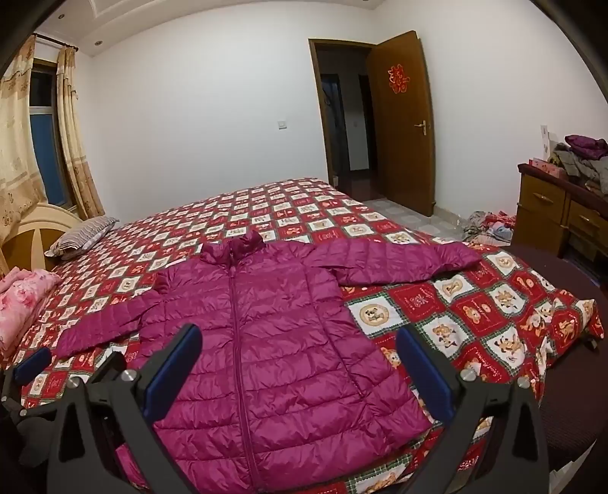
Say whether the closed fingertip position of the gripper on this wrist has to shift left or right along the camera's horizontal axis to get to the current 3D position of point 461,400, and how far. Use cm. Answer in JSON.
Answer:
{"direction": "right", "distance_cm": 5.6}

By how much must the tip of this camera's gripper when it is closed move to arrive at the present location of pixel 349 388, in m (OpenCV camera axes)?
(0.065, 0.129, 0.135)

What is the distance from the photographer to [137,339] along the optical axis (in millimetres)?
394

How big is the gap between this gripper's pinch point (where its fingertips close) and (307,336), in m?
0.24

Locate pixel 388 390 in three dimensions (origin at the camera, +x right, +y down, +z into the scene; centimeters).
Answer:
(11.7, 16.8, 25.2)

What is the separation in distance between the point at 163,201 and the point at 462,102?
2.99m

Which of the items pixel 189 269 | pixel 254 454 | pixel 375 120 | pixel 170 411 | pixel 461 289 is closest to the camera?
pixel 254 454

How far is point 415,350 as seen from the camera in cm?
9.2

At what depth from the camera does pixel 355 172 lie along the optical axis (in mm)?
4103

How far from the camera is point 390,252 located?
0.52 m

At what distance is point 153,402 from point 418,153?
2.61 metres

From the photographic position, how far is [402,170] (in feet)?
7.77

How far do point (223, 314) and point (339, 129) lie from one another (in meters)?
4.12

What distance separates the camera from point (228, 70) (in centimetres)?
167.2

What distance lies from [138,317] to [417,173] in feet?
8.54

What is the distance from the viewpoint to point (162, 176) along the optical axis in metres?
1.96

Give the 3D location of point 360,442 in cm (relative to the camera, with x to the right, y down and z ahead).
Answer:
(7.1, 20.9, 20.2)

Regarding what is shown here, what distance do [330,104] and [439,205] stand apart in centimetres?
267.1

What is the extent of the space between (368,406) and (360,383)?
0.04 m

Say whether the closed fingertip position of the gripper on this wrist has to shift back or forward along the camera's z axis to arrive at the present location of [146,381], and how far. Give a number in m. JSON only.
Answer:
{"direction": "back", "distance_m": 0.063}

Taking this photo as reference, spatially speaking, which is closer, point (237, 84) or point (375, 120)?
point (237, 84)

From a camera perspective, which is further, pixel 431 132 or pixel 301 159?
pixel 301 159

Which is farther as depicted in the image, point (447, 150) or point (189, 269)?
point (447, 150)

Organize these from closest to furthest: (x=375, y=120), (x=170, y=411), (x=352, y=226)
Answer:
(x=170, y=411) < (x=352, y=226) < (x=375, y=120)

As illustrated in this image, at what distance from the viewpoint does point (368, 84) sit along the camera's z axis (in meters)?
3.18

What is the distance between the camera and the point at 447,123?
154.8 cm

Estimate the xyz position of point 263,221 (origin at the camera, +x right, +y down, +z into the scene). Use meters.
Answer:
(-0.131, -0.148, 0.872)
